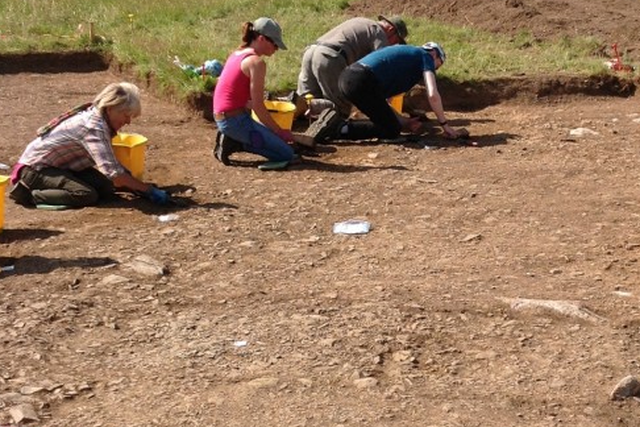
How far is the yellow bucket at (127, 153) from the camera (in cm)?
807.0
